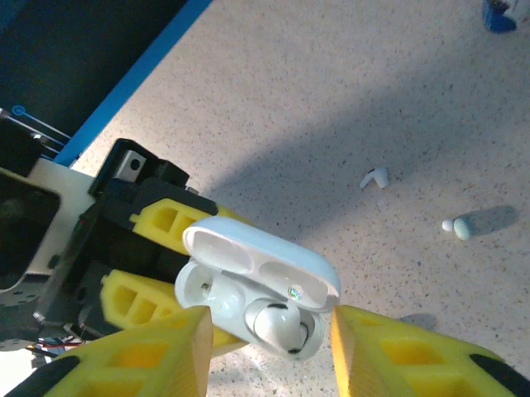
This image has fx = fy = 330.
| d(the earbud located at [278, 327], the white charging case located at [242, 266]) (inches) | 1.0 |
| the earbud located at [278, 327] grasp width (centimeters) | 2.1 |
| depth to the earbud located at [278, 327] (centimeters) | 11.2 |
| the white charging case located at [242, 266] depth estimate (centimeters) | 11.7 |
